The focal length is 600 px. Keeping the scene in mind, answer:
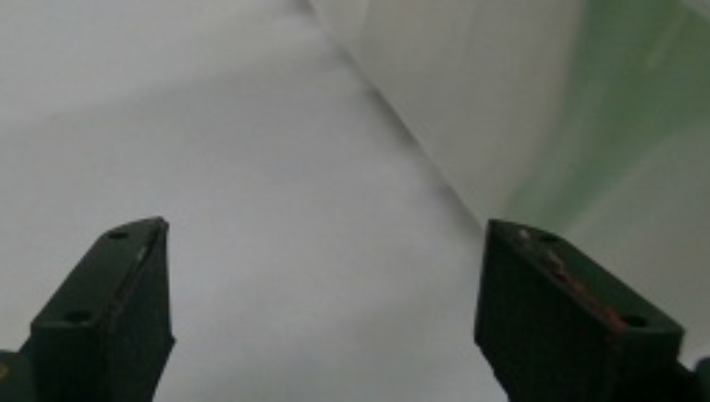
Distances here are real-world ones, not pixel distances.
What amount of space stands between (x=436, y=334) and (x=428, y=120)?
66mm

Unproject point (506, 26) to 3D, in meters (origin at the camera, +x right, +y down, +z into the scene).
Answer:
(0.034, -0.040, 0.147)

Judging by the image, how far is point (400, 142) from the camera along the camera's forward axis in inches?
8.37

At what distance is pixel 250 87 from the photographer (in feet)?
0.725

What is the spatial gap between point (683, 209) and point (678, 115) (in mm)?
18

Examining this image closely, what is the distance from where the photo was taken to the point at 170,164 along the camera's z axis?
193mm

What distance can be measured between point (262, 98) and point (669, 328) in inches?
6.59

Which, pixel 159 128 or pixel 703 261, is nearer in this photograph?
pixel 703 261

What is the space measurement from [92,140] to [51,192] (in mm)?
25

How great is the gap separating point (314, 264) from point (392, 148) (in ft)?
0.183

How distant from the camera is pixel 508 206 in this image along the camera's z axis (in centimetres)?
16.9

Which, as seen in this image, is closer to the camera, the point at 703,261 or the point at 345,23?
the point at 703,261

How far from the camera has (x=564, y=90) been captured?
5.40 inches

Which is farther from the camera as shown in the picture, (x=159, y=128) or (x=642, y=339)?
(x=159, y=128)

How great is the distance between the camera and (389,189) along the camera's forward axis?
0.652ft

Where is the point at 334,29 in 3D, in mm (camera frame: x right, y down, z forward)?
(-9, -66, 235)

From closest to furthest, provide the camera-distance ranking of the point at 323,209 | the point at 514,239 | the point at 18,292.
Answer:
the point at 514,239 < the point at 18,292 < the point at 323,209

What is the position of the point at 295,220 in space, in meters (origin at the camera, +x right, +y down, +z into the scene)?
(-0.019, 0.006, 0.186)

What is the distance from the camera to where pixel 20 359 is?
62 mm

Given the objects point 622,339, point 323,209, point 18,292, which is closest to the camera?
point 622,339

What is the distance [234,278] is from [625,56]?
10.9 centimetres

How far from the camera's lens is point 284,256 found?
0.580 feet

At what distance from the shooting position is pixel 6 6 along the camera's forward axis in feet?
0.767
